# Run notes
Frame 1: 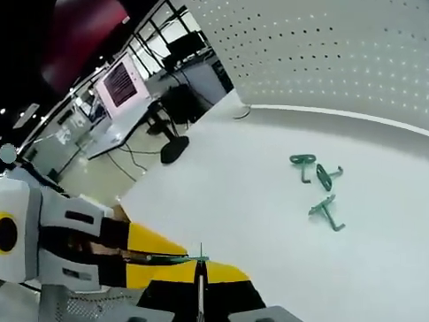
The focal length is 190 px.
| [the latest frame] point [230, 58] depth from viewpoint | 41.2 centimetres |
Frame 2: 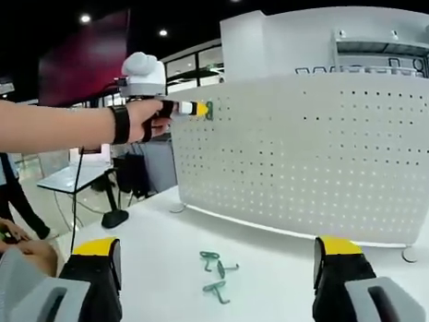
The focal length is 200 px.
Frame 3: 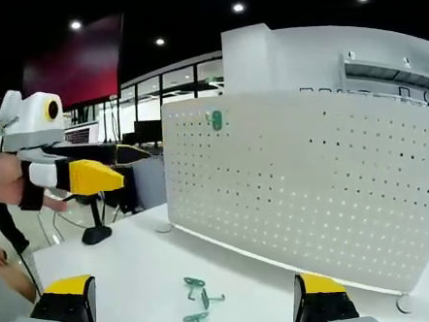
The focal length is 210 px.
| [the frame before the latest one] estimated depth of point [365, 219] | 31.5 centimetres |
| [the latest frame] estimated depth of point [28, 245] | 143.0 centimetres |
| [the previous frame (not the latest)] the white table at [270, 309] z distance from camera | 24.3 centimetres |
